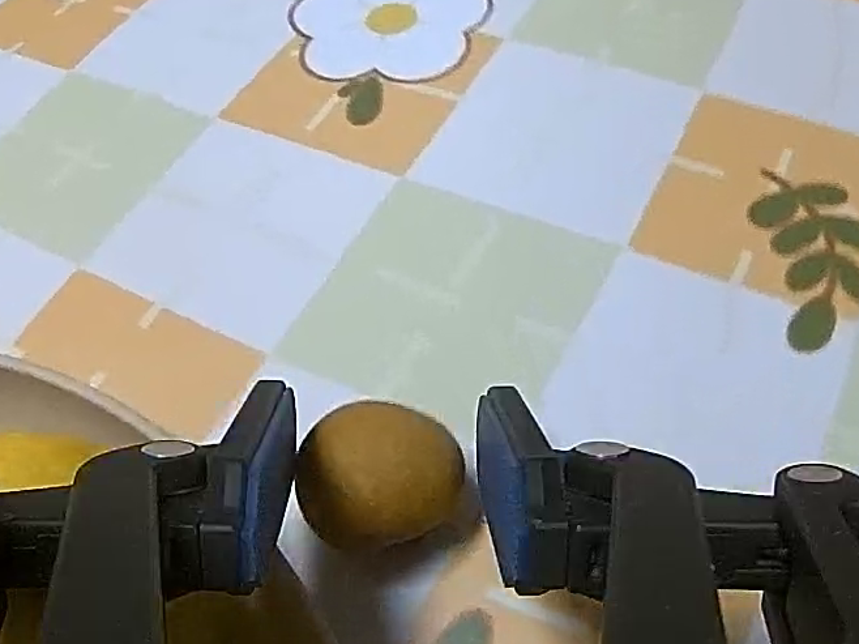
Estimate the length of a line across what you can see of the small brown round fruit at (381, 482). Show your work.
Real size: about 2.5 cm
Edge pixels: (362, 400), (395, 542)
Apparent size = sqrt((395 - 362)^2 + (542 - 400)^2) = 146 px
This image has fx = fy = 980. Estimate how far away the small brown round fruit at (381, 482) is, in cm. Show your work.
Depth = focal length * real size / apparent size = 980 * 2.5 / 146 = 16.8 cm
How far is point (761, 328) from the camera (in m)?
0.188
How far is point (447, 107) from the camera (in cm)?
24.3
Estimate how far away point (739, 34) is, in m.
0.247
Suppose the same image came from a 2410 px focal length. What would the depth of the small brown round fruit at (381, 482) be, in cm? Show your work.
Depth = focal length * real size / apparent size = 2410 * 2.5 / 146 = 41.3 cm
